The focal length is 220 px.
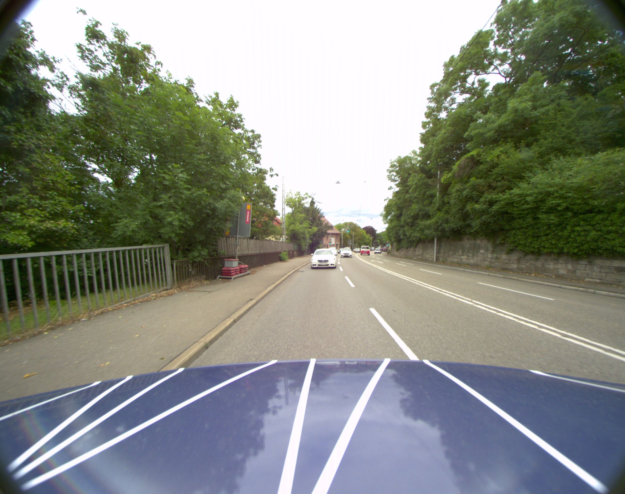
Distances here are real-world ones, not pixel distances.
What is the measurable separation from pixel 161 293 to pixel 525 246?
17.1 m

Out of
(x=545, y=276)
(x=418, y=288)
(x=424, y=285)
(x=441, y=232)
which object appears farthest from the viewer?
(x=441, y=232)

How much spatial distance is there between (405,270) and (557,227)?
7.58 metres

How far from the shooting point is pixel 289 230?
30.7 metres

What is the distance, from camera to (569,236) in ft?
32.2

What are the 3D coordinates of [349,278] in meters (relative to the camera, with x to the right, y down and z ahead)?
(1.84, 1.52, 11.45)

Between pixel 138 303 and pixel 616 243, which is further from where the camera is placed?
pixel 616 243

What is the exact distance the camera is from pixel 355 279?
11075 mm

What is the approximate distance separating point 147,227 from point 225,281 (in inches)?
151

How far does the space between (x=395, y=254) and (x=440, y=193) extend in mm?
24470

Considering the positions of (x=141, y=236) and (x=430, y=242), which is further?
(x=430, y=242)

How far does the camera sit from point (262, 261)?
16.0 meters

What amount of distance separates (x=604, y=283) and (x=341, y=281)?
10.5 meters

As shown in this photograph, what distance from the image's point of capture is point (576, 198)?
30.4 feet

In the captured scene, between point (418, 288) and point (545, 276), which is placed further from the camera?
point (545, 276)

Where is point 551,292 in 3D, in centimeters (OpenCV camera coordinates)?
(948, 173, 876)

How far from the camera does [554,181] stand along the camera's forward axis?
33.6 feet

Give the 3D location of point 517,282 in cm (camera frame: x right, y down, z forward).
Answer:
(1026, 167, 1107)

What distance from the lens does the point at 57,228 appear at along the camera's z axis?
509 cm

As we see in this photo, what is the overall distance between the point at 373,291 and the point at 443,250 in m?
17.1

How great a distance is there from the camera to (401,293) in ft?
25.4

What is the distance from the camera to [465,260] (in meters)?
17.9

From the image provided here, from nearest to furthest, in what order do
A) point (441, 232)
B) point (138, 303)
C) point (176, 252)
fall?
point (138, 303), point (176, 252), point (441, 232)
